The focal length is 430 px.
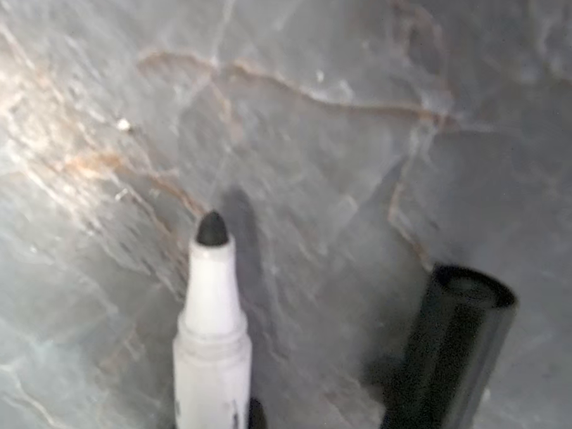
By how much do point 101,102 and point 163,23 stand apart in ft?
0.05

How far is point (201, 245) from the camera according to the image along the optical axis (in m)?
0.07

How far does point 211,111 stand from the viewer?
0.214 ft

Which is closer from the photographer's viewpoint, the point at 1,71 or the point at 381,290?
the point at 1,71

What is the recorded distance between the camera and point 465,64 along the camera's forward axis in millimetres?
68

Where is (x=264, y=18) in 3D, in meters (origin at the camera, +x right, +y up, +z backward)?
(-0.004, 0.026, -0.061)

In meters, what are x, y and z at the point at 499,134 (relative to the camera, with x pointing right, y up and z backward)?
(0.032, 0.011, -0.073)

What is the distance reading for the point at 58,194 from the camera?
0.07 m

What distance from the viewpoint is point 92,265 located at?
7.2cm

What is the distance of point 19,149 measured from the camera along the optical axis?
6.2cm

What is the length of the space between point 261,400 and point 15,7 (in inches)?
3.12

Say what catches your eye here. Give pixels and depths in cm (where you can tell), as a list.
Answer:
- cap (448, 370)
- lone pen (211, 331): 7.0 cm

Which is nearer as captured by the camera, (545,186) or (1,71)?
(1,71)

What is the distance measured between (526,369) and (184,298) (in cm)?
6.8

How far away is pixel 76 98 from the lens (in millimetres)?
61

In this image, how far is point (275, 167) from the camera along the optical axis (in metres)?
0.07
